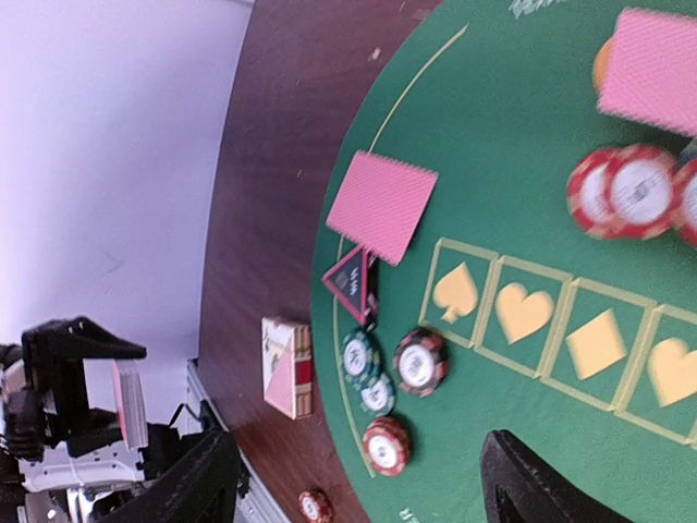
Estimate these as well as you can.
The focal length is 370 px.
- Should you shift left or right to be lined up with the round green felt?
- right
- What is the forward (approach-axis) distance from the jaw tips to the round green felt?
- roughly 15 centimetres
